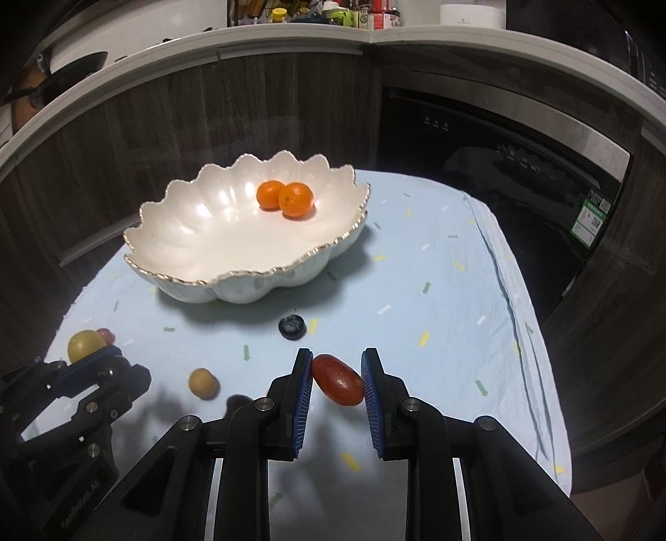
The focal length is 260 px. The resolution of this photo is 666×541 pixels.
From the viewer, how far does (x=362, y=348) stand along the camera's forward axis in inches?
8.04

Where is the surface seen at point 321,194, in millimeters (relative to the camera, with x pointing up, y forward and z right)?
(124, 332, -20)

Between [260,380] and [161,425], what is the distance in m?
0.095

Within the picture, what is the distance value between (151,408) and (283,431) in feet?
0.565

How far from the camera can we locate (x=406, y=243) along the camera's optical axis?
11.91 inches

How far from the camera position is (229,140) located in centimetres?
49.5

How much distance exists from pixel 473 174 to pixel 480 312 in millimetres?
348

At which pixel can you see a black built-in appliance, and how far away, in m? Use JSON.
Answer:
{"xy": [491, 166], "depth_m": 0.375}

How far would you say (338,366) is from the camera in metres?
0.116

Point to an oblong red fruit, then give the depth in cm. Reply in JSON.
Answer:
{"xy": [338, 380], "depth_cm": 11.0}

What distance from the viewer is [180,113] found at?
0.387m

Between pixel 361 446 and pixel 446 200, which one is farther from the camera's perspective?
pixel 446 200

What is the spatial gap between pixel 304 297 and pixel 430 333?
0.122 m

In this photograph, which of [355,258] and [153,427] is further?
[355,258]

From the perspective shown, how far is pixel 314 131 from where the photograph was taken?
580 mm

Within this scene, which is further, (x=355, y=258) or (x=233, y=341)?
(x=355, y=258)

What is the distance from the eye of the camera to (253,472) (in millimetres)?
46

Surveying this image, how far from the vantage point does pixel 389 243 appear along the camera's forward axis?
302 millimetres

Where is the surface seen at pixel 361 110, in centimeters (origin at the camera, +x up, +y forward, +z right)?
(48.8, 58.9, 7.0)
